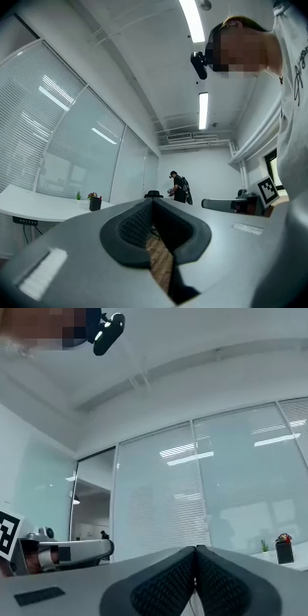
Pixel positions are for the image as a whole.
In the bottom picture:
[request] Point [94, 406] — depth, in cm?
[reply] 294.2 cm
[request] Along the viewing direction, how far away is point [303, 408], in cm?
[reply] 113.4 cm
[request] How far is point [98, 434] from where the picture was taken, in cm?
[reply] 249.0 cm
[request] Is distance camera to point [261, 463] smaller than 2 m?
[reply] Yes
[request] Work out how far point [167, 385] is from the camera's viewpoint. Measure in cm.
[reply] 226.6 cm
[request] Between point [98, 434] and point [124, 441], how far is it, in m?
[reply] 0.645 m
